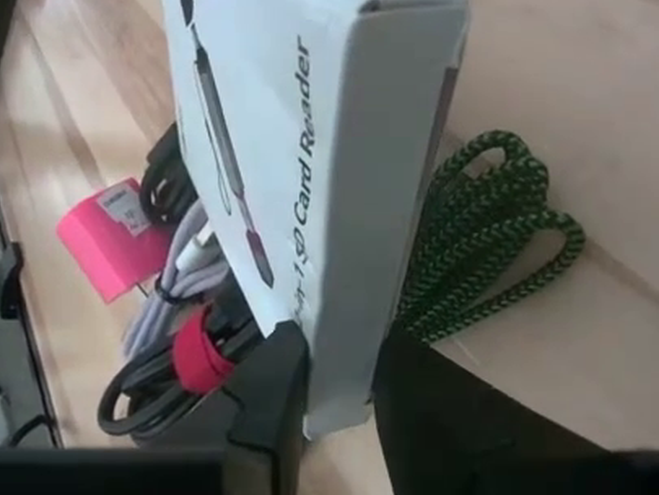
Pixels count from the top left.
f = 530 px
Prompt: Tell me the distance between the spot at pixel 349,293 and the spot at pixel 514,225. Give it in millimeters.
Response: 52

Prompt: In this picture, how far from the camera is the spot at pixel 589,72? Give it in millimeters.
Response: 120

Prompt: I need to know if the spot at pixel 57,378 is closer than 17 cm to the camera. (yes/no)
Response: no

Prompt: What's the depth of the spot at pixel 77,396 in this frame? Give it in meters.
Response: 0.295

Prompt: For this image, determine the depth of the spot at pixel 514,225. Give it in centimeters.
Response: 12.0

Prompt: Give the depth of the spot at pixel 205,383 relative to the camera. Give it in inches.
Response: 6.7

